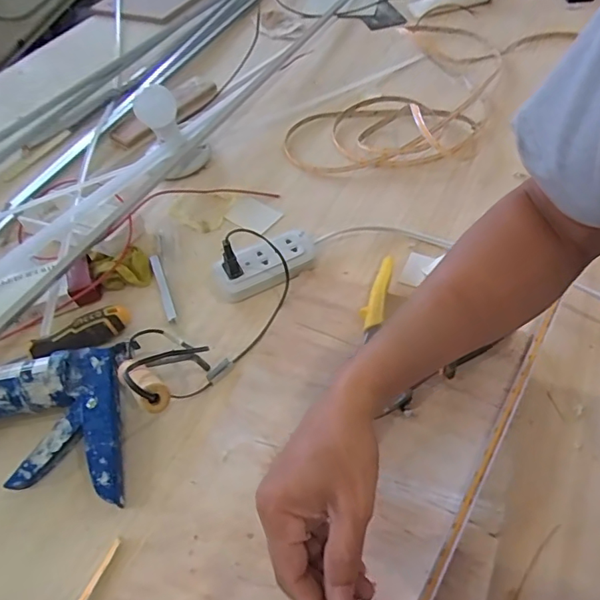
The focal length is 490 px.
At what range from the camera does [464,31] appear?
877 millimetres

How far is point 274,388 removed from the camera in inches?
18.65

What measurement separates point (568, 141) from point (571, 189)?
0.098 ft

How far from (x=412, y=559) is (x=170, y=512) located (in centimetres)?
19.8

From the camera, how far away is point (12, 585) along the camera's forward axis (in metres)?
0.39

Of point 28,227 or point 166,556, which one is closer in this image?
point 166,556

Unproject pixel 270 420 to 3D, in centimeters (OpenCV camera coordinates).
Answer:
(-2.7, 11.2, 45.1)

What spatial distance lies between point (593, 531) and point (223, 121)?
65.8 centimetres

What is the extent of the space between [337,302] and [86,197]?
13.92 inches

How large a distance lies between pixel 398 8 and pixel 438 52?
0.18 metres

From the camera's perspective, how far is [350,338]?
503 mm

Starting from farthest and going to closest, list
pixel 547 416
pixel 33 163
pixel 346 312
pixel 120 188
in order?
pixel 33 163 → pixel 120 188 → pixel 346 312 → pixel 547 416

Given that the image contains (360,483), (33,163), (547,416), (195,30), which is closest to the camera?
(360,483)

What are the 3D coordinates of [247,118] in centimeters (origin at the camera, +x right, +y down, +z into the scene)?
(-8.1, -28.2, 75.2)

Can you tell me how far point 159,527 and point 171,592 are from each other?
49mm

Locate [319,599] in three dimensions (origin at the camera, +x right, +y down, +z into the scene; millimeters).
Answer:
(11, 175, 284)

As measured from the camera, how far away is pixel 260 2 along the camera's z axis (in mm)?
998

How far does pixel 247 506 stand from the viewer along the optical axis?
15.95 inches

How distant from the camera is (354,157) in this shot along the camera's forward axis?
2.284ft

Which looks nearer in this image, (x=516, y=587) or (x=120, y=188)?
(x=516, y=587)

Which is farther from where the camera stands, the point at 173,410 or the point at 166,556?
the point at 173,410

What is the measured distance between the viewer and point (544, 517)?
39.0cm

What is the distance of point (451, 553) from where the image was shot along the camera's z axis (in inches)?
14.34
